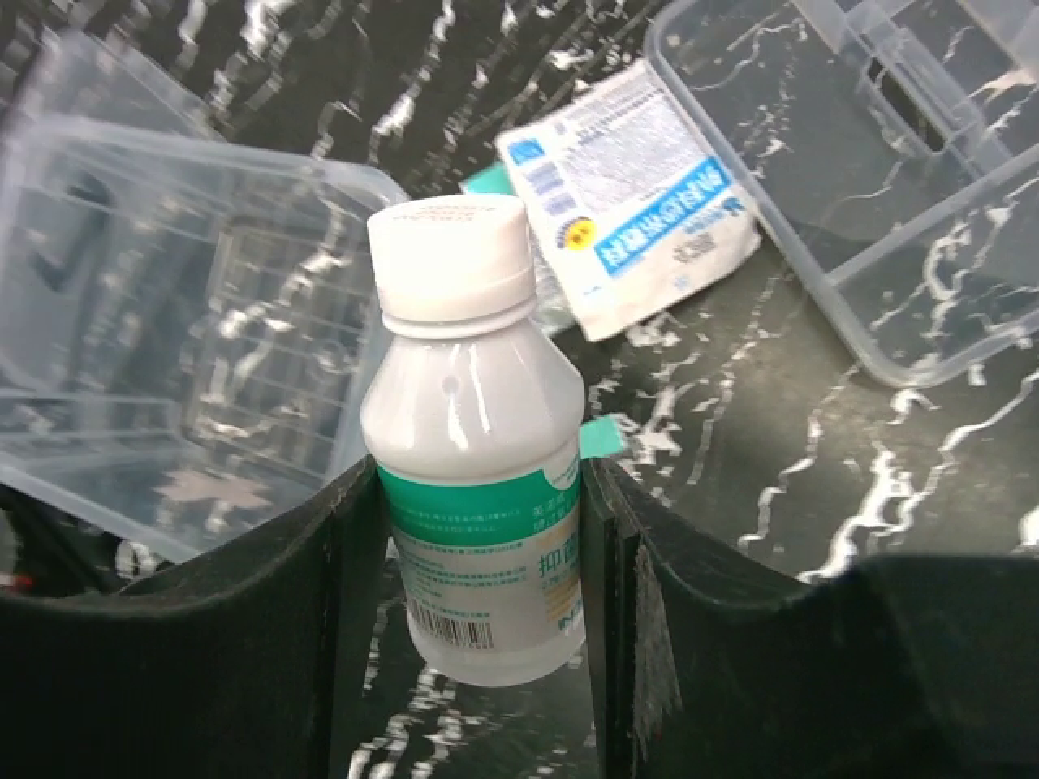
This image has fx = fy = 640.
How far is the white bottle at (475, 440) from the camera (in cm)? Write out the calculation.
Real size: about 4.0 cm
Edge pixels: (366, 440), (577, 440)
Apparent size = 577 - 366 = 211 px
Distance = focal length * real size / apparent size = 640 * 4.0 / 211 = 12.1 cm
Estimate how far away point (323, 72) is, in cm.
38.1
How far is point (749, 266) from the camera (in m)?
0.299
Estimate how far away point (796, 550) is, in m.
0.288
